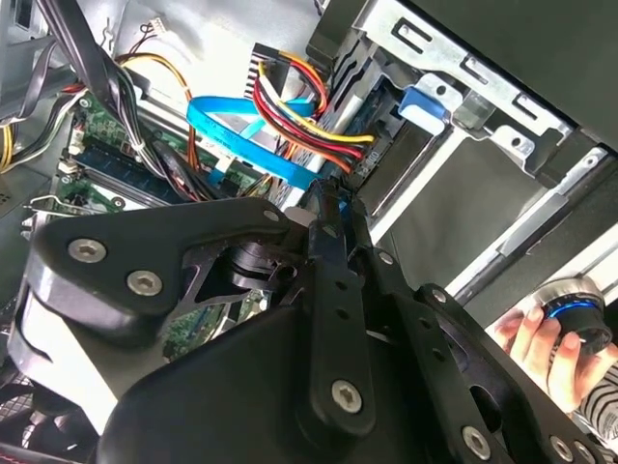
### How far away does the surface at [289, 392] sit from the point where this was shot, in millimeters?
around 66 mm

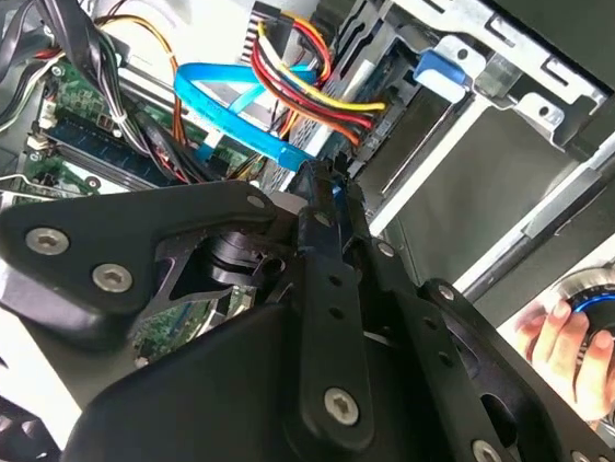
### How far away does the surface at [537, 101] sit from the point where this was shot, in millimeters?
around 143 mm

